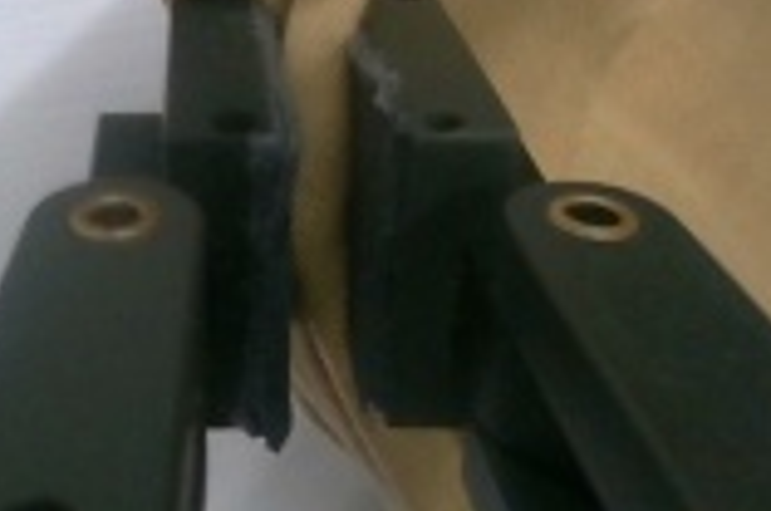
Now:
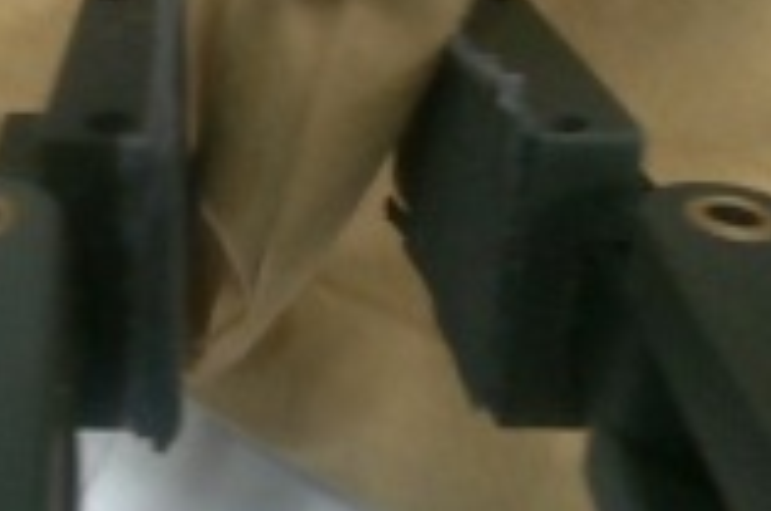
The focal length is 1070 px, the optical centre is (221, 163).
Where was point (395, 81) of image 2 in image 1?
moved
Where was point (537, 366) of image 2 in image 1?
on the gripper
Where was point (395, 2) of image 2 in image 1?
moved
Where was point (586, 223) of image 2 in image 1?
on the gripper
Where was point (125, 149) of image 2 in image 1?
on the gripper
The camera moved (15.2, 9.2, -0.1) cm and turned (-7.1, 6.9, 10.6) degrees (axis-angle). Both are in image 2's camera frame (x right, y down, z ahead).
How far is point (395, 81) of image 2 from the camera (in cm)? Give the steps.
Same point in image 1: it moved, so can't triangulate
Depth by eye: about 9.3 cm
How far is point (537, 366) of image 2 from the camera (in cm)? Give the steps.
Same point in image 1: it moves with the camera, so can't triangulate
Depth by eye: about 8.0 cm
